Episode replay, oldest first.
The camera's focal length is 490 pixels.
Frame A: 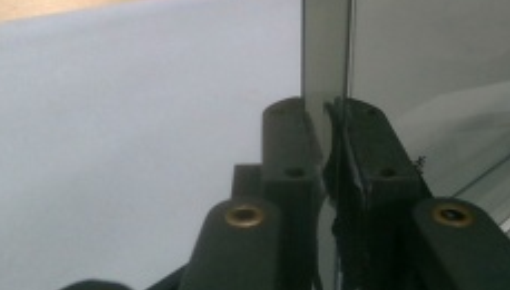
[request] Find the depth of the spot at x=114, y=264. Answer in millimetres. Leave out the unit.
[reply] 164
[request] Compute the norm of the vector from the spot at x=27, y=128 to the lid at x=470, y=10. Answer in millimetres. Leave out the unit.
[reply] 169
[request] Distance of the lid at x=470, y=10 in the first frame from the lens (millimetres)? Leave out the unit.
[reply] 162
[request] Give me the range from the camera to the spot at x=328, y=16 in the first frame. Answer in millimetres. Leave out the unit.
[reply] 89
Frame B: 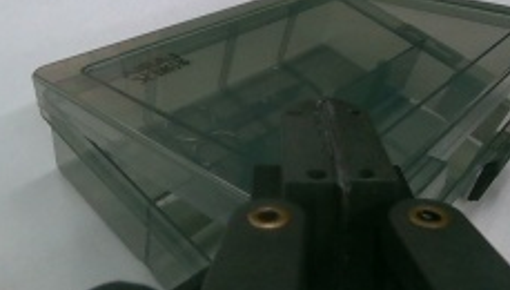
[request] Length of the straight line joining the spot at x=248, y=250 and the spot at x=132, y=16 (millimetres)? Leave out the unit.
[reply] 265
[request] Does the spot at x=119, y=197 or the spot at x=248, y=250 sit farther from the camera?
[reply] spot at x=119, y=197
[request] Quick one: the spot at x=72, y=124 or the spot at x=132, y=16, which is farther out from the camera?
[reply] spot at x=132, y=16
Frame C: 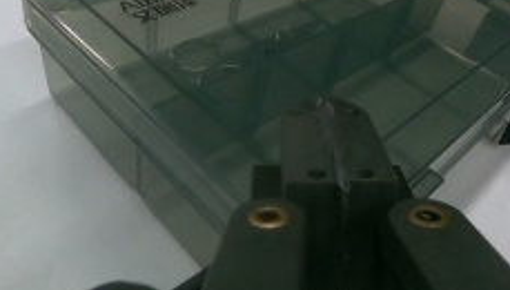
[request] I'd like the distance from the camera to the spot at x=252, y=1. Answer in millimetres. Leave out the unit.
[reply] 246
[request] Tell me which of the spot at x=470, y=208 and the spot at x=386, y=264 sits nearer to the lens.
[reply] spot at x=386, y=264
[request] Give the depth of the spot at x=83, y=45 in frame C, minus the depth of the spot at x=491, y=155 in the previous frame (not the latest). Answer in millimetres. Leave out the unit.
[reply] -71
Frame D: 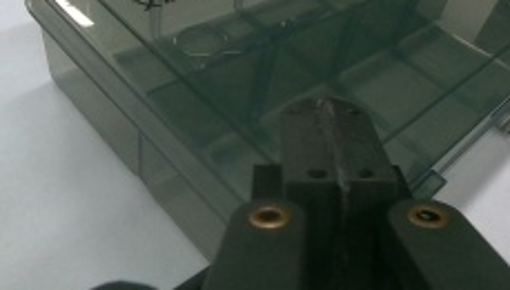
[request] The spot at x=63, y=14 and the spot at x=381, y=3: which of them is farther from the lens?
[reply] spot at x=381, y=3
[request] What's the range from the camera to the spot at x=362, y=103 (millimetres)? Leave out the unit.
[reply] 207
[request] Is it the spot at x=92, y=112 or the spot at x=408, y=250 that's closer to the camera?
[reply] spot at x=408, y=250
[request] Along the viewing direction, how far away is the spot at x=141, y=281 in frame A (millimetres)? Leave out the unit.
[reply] 162
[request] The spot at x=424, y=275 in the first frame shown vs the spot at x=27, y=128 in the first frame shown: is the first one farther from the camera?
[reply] no
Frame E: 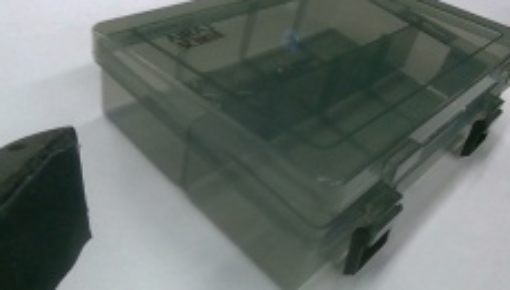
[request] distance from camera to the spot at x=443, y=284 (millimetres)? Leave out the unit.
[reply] 204
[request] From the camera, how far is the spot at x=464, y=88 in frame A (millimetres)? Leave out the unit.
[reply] 174
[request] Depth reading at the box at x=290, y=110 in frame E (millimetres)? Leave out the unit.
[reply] 243
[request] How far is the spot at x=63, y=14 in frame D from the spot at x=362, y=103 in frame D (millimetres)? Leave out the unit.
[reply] 122
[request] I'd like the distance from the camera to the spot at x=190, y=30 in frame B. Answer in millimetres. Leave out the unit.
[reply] 222
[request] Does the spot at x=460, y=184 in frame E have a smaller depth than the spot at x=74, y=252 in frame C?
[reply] no
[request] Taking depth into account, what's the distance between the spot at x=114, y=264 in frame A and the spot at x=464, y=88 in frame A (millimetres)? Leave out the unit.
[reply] 137
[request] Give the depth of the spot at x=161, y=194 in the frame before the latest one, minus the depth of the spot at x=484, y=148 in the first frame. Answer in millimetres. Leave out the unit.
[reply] -37
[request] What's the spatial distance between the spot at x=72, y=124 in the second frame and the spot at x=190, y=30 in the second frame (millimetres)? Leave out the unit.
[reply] 75
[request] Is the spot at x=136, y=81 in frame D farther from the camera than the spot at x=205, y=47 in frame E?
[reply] no
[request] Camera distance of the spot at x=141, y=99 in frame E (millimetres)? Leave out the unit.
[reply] 198
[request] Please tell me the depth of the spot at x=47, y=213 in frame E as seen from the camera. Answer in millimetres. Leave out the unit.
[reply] 79
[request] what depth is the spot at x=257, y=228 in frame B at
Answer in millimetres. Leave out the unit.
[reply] 68
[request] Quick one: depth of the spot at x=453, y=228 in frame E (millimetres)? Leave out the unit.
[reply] 229
